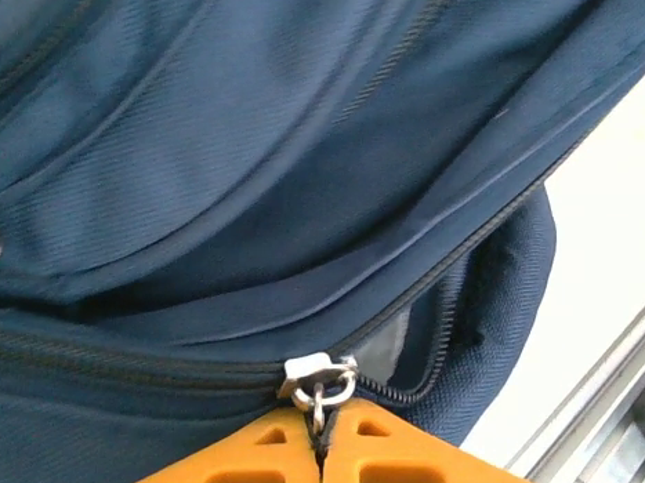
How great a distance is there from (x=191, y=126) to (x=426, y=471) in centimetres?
6.8

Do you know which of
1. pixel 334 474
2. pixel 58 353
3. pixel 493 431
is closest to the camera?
pixel 334 474

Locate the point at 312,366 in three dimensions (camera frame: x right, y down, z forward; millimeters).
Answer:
(-2, 20, 88)

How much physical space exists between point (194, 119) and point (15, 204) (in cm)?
3.6

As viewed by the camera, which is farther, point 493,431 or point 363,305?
point 493,431

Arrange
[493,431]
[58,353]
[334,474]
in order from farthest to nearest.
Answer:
1. [493,431]
2. [58,353]
3. [334,474]

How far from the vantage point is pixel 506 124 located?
0.349ft

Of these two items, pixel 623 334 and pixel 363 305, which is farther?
pixel 623 334

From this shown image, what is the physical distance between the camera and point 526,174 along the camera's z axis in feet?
0.352

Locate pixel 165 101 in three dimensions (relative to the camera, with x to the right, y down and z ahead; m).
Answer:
(-0.028, -0.025, 0.095)

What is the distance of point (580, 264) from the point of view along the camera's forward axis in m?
0.393

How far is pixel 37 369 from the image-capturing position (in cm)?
9.2

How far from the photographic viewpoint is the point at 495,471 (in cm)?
6.8

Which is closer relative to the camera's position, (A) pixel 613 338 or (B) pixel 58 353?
(B) pixel 58 353

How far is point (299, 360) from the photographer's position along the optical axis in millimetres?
89

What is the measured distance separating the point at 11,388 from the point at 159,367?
0.089 ft

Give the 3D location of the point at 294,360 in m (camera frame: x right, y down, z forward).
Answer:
(-0.005, 0.020, 0.089)

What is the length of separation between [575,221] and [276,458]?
38.9cm

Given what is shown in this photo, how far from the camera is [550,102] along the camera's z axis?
10.7cm

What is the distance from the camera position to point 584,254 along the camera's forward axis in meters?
0.399

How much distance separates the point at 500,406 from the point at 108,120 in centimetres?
29.2

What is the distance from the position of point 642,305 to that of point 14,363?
0.437 meters

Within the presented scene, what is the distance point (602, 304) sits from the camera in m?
0.391
